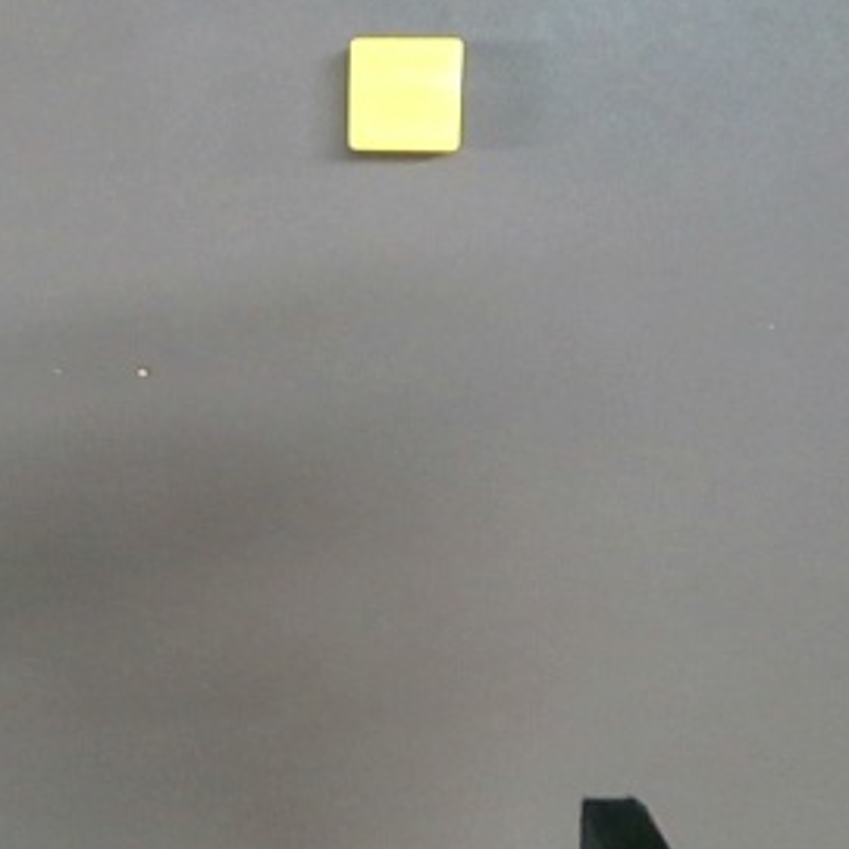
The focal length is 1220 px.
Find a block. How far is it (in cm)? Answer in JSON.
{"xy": [405, 95], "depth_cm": 54.2}
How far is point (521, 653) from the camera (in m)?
0.64
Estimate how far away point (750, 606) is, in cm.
61.8
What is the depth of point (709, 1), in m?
0.56
